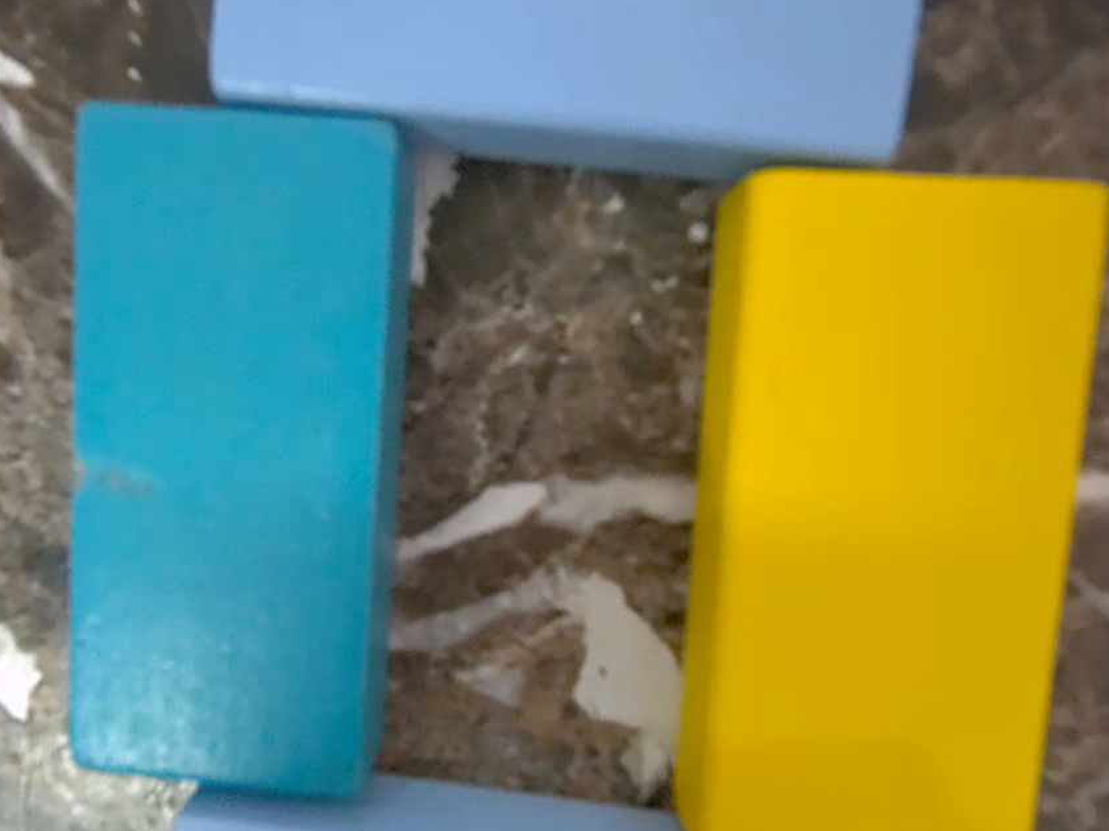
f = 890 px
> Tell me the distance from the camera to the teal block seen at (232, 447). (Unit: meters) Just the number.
0.083
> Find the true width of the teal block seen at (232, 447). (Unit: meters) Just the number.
0.031
